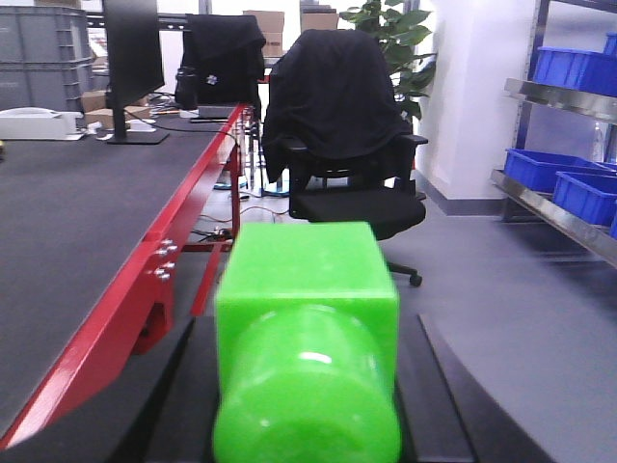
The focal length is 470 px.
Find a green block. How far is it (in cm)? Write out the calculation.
Location: (307, 298)
Endpoints: (218, 342), (395, 342)
Apparent span = 395 - 218 = 177 px
True span ≈ 3.3 cm
Depth = focal length * true span / apparent span = 470 * 3.3 / 177 = 8.8 cm
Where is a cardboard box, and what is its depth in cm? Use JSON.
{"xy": [101, 116], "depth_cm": 187.3}
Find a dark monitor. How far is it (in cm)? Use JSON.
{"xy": [131, 21], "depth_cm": 149.1}
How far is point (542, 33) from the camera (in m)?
2.60
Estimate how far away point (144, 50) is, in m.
1.63
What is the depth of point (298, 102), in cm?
210.8
